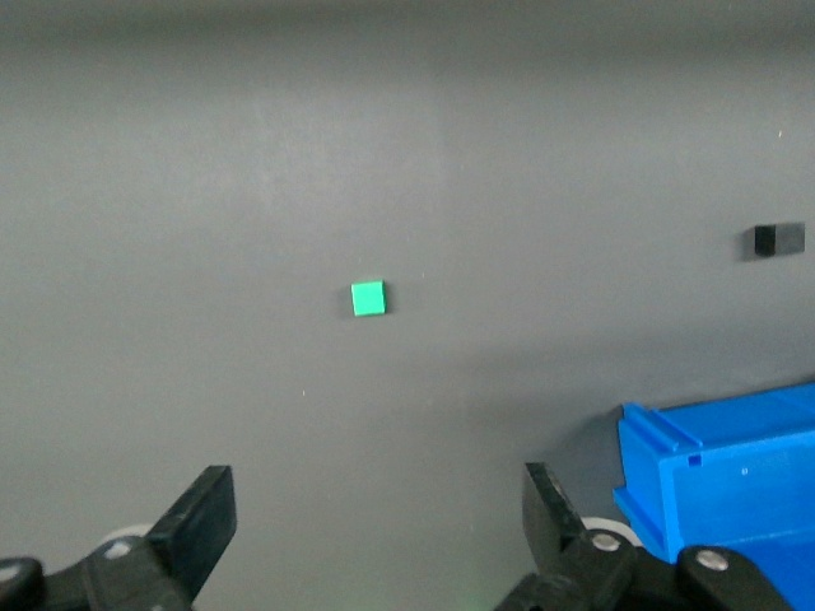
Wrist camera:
What's the depth to the green cube at pixel x=367, y=299? (Unit: metres) No need to be exact. Return JSON. -> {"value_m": 0.60}
How far apart are the black cube at pixel x=777, y=241 and the green cube at pixel x=367, y=299 in real space, point to point? (Unit: metres) No need to be exact. Return JSON. -> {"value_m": 0.50}
The green cube at pixel x=367, y=299 width? (Unit: metres) No need to be exact. Return JSON. -> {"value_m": 0.04}
What is the depth value of the black cube at pixel x=777, y=241? (Unit: metres) No need to be exact. Return JSON. -> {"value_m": 0.59}
